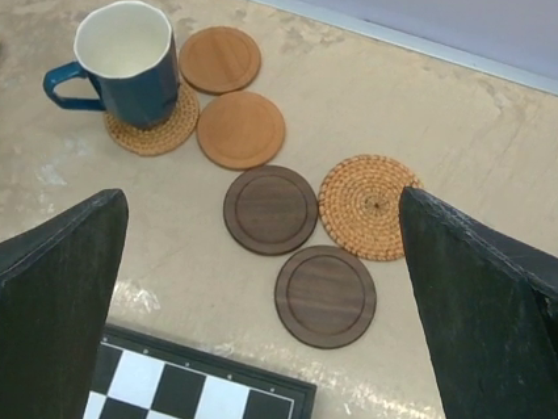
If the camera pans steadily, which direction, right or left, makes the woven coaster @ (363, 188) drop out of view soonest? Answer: left
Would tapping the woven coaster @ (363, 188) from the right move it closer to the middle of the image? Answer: yes
